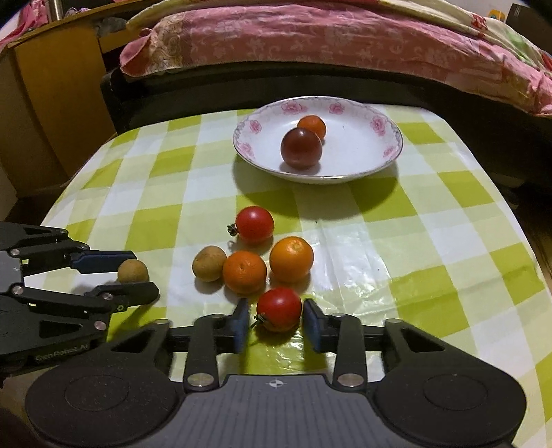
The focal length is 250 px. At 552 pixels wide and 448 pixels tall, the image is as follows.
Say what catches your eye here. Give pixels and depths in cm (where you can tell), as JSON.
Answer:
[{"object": "red cherry tomato", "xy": [278, 309], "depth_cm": 13.0}, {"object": "white flowered plate", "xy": [362, 162], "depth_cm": 24.2}, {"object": "wooden cabinet", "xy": [52, 114]}, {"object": "small orange", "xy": [312, 126]}, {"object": "dark red tomato", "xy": [301, 147], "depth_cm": 22.3}]

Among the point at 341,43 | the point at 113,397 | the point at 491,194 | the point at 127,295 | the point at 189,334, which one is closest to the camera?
the point at 113,397

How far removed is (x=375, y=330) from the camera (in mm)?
89

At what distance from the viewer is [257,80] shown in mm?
321

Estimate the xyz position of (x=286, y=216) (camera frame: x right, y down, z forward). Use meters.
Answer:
(0.008, -0.022, 0.218)

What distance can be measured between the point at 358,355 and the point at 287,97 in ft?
1.212

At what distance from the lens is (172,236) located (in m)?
0.213

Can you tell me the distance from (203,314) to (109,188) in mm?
220

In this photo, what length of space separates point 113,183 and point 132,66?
0.728 ft

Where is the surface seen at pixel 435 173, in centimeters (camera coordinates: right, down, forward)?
(17.3, -7.6, 23.5)

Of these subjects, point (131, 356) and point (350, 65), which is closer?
point (131, 356)

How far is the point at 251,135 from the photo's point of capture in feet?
0.887

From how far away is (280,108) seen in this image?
296mm

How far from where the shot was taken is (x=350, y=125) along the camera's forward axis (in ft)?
0.937

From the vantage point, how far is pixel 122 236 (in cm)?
21.6

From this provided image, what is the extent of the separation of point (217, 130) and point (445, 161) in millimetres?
297

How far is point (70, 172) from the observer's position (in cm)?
56.4

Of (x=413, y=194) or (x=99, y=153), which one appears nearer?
(x=413, y=194)
